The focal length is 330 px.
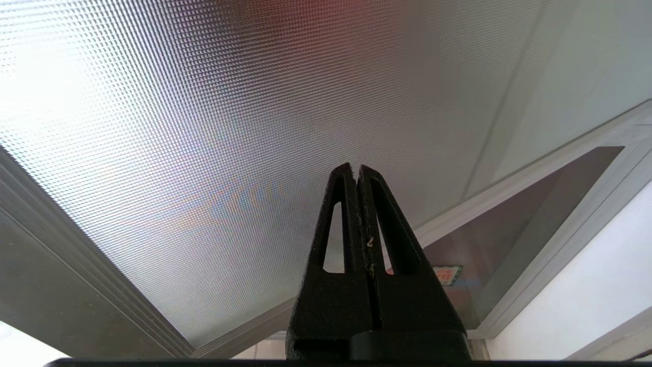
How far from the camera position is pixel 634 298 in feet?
1.69

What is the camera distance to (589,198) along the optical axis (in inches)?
20.00

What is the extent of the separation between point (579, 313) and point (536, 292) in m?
0.11

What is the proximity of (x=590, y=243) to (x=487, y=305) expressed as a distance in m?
0.29

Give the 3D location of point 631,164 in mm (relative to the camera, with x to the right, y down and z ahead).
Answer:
(429, -29, 456)

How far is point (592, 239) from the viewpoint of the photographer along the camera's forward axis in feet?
1.94

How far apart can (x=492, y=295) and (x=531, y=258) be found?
16.9 cm

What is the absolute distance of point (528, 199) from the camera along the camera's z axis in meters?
0.51

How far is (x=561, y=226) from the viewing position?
0.56 metres

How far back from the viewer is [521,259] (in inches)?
25.25

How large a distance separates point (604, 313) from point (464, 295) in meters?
0.25

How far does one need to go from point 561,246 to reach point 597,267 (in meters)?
0.07

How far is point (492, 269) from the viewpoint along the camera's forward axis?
2.196 ft

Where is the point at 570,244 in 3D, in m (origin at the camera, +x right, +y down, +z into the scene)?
(0.448, 0.110, 0.597)

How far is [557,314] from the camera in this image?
0.69 metres

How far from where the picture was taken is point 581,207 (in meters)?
0.52

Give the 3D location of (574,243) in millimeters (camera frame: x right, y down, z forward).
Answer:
(457, 108, 598)

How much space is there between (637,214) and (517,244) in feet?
0.57
